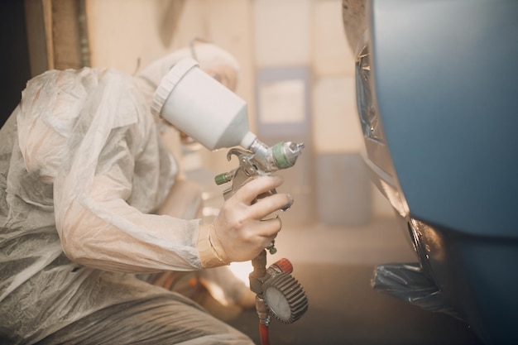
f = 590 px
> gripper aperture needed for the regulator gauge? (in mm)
68 mm
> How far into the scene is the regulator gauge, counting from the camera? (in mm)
803 mm
